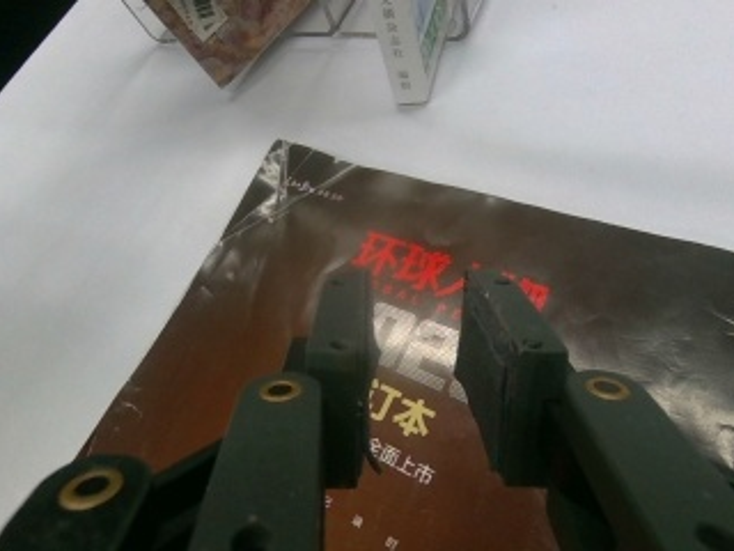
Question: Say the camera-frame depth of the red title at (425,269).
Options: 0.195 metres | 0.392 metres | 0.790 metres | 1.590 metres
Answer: 0.195 metres

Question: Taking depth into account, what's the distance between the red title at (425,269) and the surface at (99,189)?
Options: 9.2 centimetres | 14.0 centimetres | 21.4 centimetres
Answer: 21.4 centimetres

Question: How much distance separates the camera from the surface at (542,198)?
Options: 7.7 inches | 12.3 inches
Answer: 7.7 inches

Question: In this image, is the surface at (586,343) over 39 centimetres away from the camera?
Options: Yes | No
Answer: No

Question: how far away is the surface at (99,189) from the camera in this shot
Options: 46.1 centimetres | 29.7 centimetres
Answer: 29.7 centimetres

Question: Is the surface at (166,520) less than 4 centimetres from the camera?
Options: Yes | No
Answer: No

